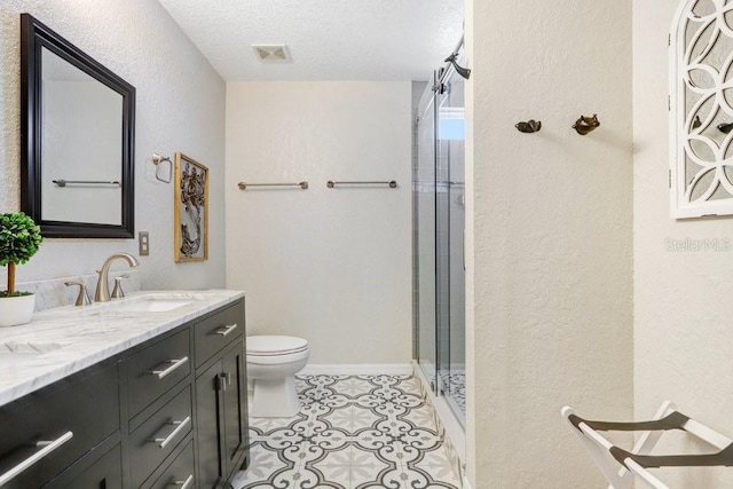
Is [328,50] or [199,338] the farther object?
[328,50]

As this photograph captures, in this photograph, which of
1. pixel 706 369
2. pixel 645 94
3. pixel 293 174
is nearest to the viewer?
pixel 706 369

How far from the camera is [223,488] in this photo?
1.49 meters

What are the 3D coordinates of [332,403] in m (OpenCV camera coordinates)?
(-0.22, 1.03, 2.48)

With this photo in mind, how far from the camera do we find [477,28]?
138 cm

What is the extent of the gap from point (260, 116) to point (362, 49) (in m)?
0.96

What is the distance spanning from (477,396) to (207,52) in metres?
2.58

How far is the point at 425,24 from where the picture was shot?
223 cm

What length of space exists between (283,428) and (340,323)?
0.98 metres

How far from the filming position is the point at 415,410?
2.38 meters

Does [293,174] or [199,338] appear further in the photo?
[293,174]

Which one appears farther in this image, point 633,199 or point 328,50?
point 328,50

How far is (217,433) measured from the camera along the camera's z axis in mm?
1426

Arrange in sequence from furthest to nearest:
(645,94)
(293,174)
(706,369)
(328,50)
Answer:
(293,174)
(328,50)
(645,94)
(706,369)

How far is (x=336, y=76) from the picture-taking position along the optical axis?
2877 mm

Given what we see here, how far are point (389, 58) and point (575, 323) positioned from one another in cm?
207

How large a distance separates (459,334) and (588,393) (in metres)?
0.62

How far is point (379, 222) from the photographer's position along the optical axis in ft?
9.78

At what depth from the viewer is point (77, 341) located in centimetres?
85

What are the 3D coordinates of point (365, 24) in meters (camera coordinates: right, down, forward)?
(0.00, -1.27, 2.22)

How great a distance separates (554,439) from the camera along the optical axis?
4.55 feet

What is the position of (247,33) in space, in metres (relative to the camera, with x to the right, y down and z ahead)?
(-0.71, -1.26, 2.30)

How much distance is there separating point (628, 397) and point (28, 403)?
67.3 inches
